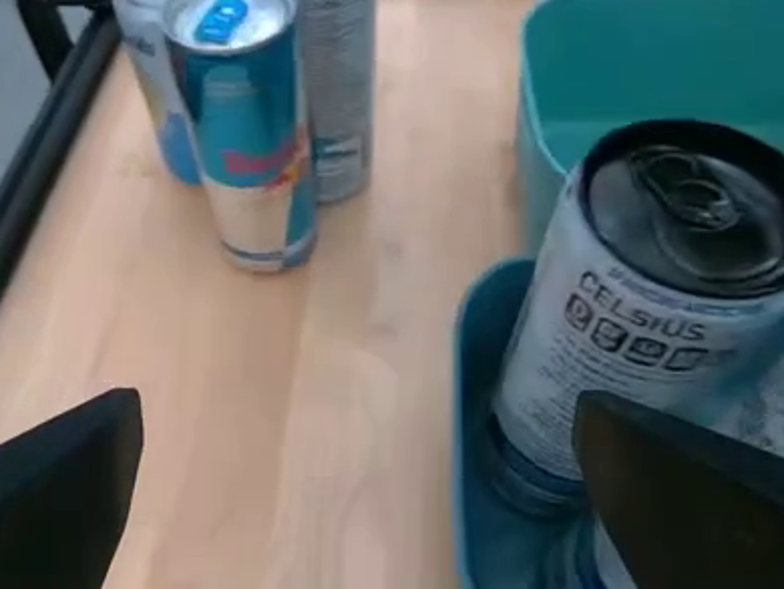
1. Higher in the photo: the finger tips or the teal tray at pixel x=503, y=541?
the finger tips
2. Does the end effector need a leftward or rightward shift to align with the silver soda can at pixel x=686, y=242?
right
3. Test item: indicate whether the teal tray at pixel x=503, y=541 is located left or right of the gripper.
right
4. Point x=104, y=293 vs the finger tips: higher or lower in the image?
higher
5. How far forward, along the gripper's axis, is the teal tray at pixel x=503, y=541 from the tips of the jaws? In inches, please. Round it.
4 in
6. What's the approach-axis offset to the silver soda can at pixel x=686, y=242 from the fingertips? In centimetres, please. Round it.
4 cm
